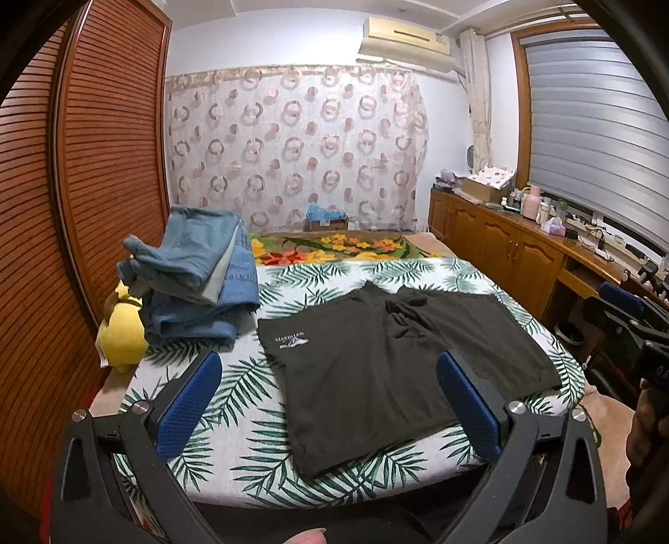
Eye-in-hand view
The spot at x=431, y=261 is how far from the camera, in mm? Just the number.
592
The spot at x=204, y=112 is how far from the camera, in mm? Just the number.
1630
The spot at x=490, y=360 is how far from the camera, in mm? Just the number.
295
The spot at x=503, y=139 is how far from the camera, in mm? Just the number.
1536
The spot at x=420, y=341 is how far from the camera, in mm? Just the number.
337
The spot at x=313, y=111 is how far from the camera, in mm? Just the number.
1791
